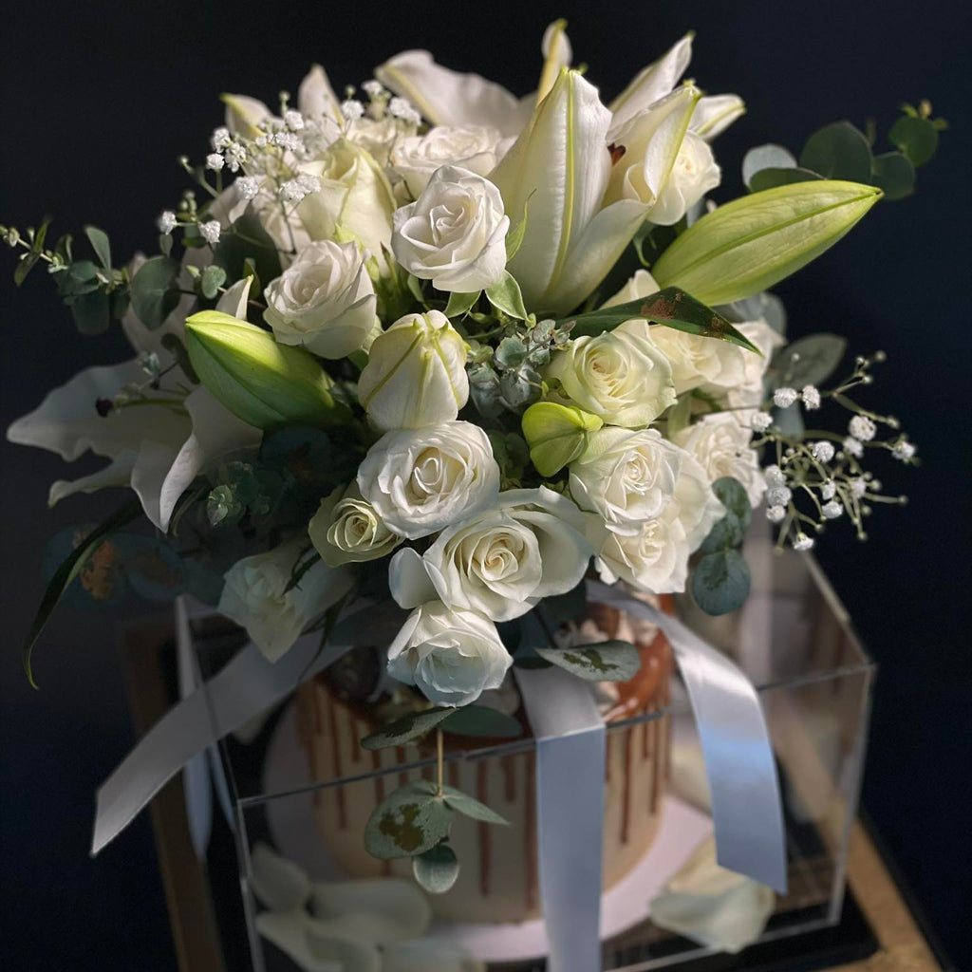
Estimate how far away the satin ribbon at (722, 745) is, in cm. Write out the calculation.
Edges: (631, 595), (778, 893)
Physical size ≈ 18.6 cm
Size in the image = sqrt((778 - 631)^2 + (893 - 595)^2) = 332 px
Focal length ≈ 1320 px
Distance from the camera = focal length * physical size / size in the image = 1320 * 18.6 / 332 = 74.0 cm
